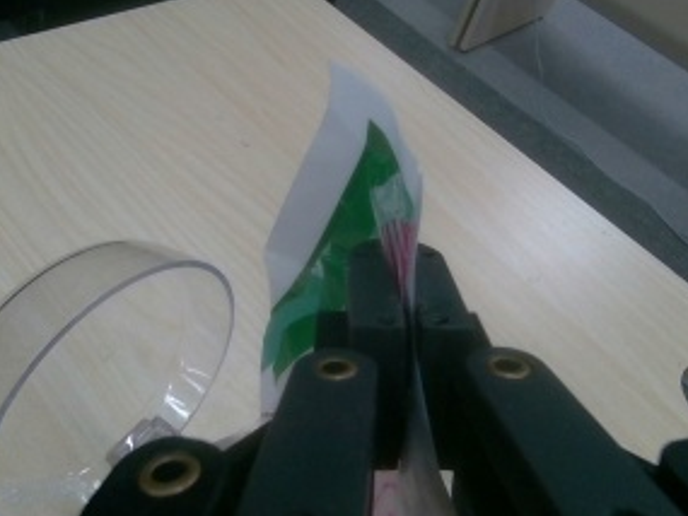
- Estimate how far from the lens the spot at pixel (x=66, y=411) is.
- Roughly 26 centimetres
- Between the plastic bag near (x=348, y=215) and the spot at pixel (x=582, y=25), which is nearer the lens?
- The plastic bag near (x=348, y=215)
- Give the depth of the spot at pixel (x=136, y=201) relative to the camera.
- Roughly 34 centimetres
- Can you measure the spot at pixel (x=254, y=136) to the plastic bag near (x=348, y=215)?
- Roughly 29 centimetres
